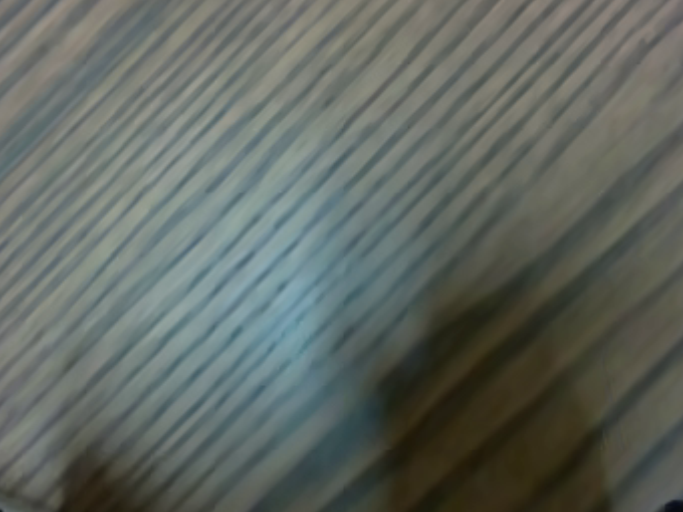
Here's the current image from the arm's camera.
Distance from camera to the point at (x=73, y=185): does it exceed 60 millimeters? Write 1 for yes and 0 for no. 1
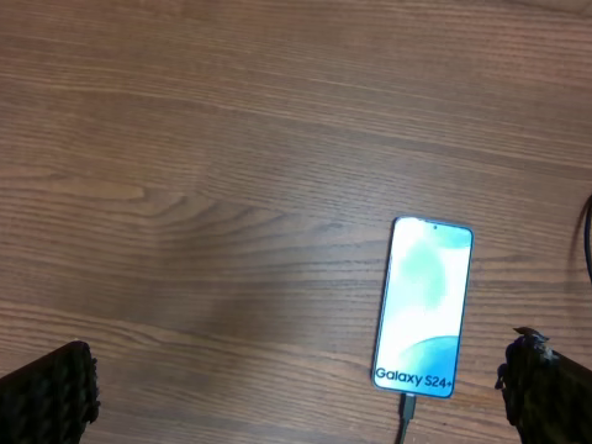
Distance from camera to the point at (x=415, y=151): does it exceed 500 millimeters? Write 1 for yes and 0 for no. 0
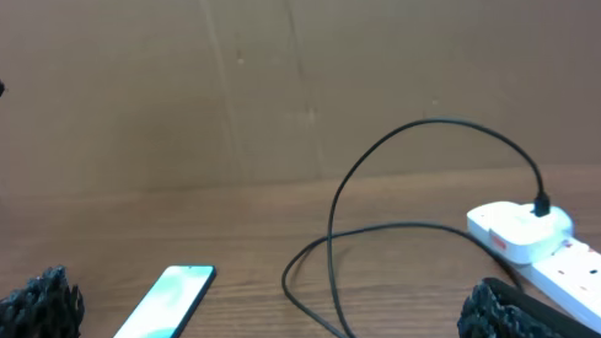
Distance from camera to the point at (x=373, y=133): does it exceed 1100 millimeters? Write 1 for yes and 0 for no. 0
